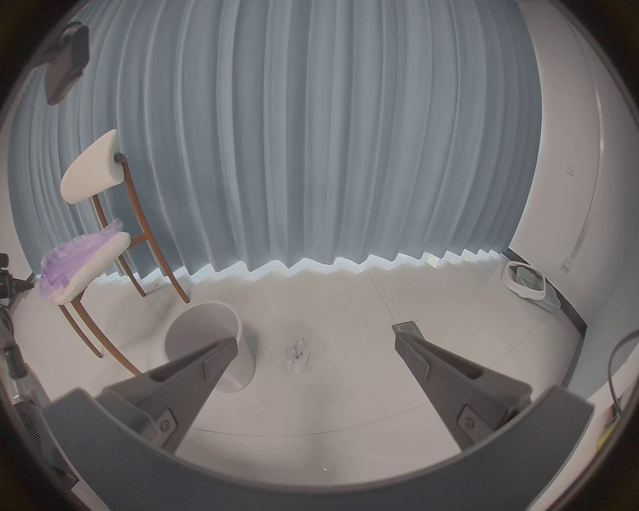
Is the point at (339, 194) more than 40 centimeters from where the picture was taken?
Yep.
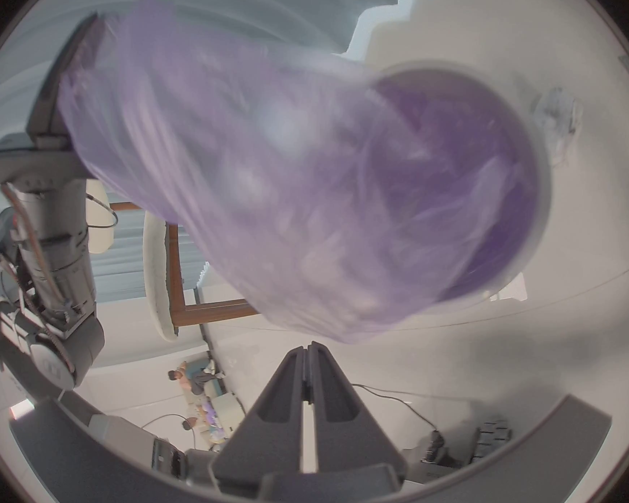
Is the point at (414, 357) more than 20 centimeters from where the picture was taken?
Yep.
